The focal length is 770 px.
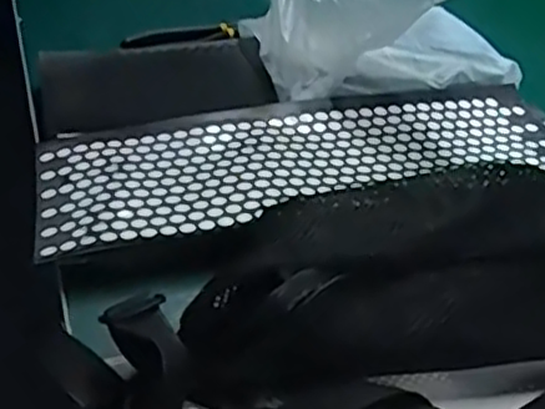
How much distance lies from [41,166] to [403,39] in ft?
1.099

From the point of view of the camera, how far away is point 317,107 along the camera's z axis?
56.9cm

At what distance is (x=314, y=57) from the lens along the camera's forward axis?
0.587 m

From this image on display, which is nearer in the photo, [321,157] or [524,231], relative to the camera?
[524,231]

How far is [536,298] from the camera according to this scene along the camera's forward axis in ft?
1.299

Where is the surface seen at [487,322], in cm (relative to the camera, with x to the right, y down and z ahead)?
(10.9, 6.0, 39.0)

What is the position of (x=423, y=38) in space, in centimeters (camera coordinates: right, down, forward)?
(13.4, -14.8, 68.2)

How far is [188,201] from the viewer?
1.591 ft

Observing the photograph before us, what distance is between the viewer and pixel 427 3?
1.670ft

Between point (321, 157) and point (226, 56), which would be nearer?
point (321, 157)

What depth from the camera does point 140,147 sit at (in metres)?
0.534

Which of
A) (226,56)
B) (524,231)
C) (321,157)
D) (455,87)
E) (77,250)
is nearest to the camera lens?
(524,231)

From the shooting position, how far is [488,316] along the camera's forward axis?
391 millimetres

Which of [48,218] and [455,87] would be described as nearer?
[48,218]

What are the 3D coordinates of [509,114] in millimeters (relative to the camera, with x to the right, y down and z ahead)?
(182, -70, 589)

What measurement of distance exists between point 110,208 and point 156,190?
3.3 centimetres

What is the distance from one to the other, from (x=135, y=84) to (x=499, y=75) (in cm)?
30.5

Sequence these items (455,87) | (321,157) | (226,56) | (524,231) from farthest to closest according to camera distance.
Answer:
(226,56)
(455,87)
(321,157)
(524,231)

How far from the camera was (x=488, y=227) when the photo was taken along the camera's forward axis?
1.326ft

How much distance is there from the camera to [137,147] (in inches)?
21.00

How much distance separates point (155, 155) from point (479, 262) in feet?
0.780

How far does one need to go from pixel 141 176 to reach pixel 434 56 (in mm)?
279

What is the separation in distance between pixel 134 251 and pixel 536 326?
228mm
